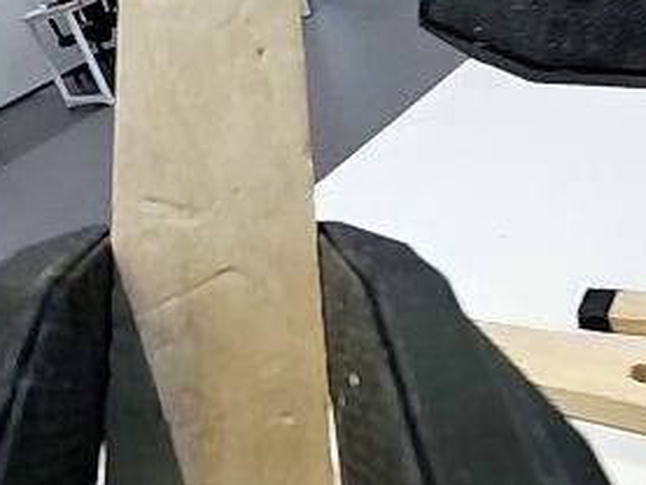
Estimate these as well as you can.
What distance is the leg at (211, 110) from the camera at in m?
0.100 m

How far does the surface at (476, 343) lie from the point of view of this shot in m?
0.074 m

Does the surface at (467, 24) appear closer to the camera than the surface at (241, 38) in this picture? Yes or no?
No

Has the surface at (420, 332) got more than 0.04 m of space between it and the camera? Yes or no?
Yes

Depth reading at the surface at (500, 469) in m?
0.063 m

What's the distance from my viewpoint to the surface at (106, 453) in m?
0.090 m

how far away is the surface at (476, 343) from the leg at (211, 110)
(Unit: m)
0.051 m

